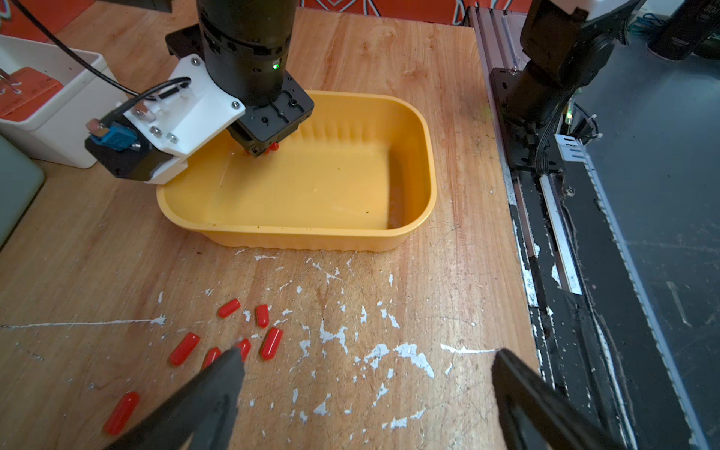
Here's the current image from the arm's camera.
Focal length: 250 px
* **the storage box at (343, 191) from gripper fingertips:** 22.0 cm.
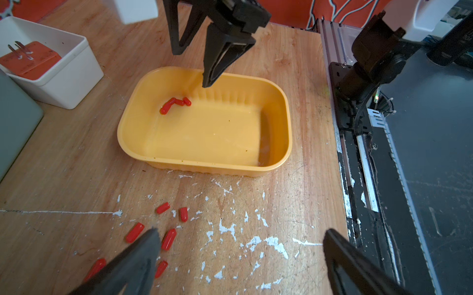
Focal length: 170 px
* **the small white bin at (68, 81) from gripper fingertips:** 36.4 cm.
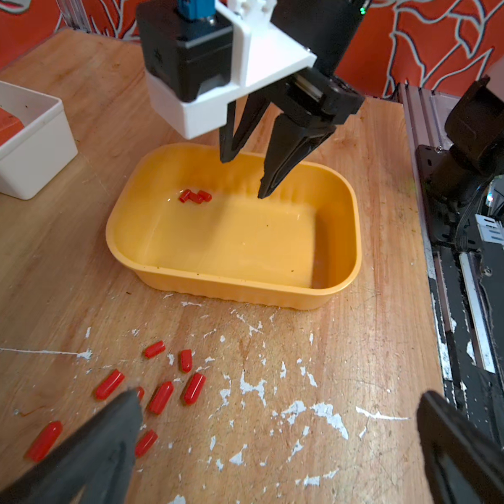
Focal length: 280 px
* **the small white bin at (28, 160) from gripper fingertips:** 38.7 cm.
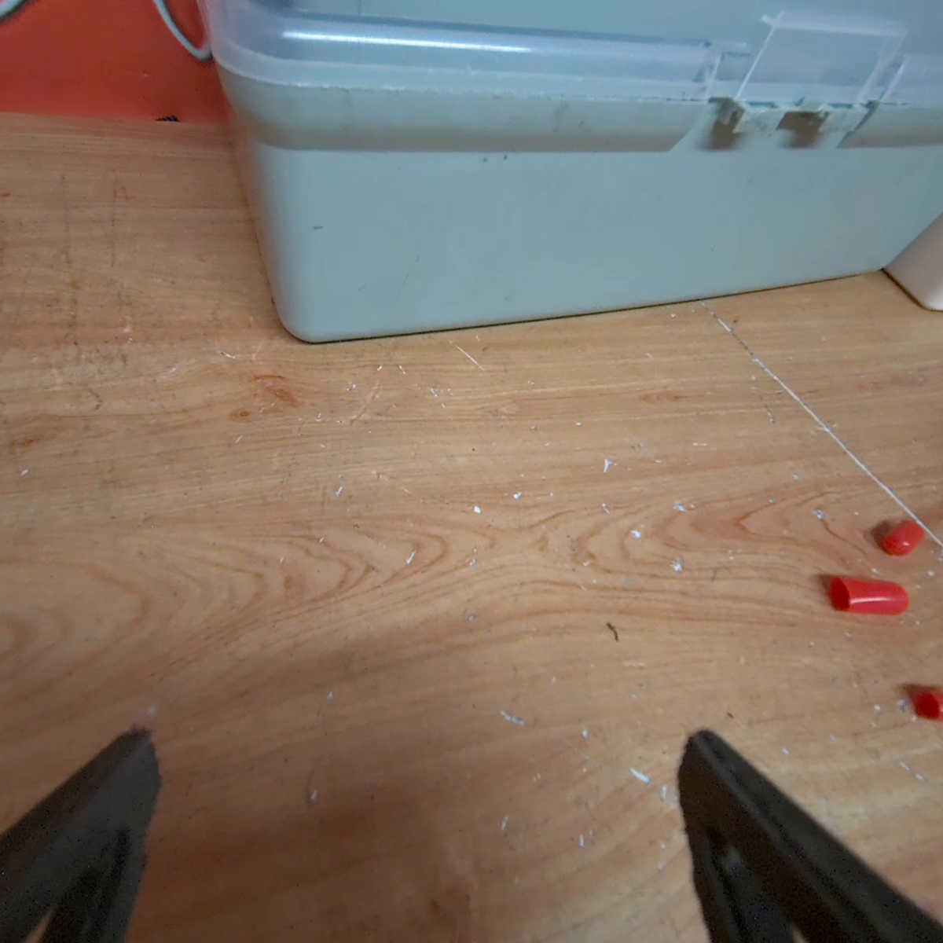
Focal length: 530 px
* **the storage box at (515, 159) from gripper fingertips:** 18.0 cm.
